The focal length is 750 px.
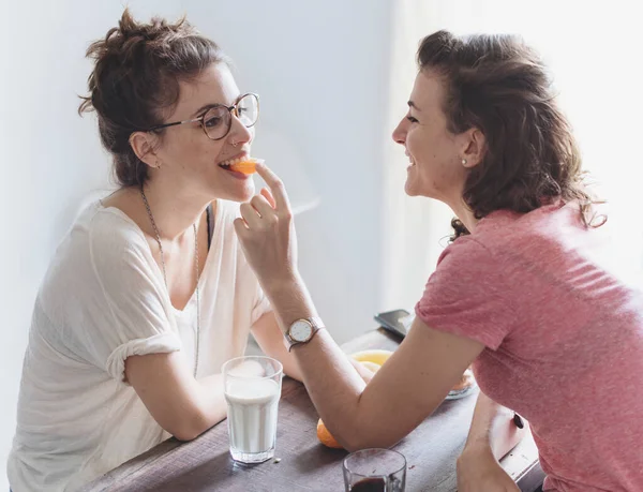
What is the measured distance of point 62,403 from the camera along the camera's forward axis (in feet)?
4.77

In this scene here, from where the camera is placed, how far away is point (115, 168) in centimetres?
157

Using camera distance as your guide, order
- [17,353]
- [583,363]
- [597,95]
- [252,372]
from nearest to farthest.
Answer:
[583,363] → [252,372] → [597,95] → [17,353]

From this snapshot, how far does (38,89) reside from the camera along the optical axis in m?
2.28

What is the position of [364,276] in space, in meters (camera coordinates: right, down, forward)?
(0.15, 0.10, 2.56)

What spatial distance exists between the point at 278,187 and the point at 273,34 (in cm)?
147

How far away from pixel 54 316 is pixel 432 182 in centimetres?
73

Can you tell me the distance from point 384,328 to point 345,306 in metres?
1.01

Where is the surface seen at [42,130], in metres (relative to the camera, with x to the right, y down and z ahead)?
(-0.86, -0.36, 2.31)

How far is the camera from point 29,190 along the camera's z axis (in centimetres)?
229

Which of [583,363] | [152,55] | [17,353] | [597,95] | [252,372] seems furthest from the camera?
[17,353]

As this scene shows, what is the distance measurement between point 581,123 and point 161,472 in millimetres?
1316

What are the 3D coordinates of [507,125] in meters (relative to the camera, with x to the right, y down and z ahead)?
(0.27, -0.18, 1.11)

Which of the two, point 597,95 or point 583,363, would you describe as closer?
point 583,363

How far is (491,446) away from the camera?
1126 millimetres

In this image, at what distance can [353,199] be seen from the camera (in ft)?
8.30

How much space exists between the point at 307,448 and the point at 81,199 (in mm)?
1589

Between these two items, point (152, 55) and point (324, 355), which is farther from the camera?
point (152, 55)

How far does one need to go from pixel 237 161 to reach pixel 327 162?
1.10m

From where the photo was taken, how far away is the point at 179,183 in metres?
1.49

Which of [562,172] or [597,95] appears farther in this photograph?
[597,95]

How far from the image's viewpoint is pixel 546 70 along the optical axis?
112 centimetres

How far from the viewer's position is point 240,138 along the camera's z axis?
4.81 ft
